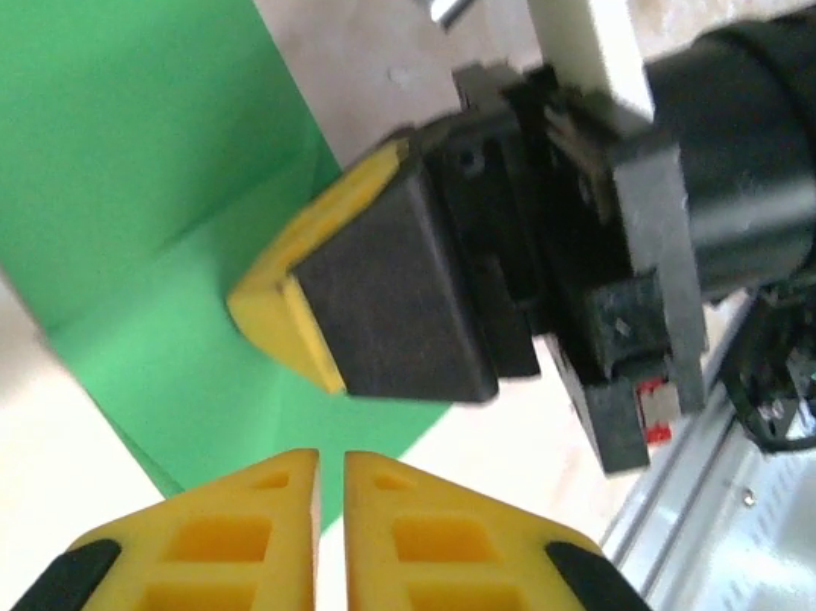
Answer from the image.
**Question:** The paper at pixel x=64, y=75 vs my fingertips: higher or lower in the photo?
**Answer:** higher

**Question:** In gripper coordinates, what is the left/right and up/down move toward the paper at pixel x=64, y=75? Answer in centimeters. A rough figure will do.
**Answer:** left by 7cm; up by 5cm

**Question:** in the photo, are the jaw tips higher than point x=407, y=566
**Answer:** yes

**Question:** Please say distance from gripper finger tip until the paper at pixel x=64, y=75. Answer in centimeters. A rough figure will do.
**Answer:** 12cm

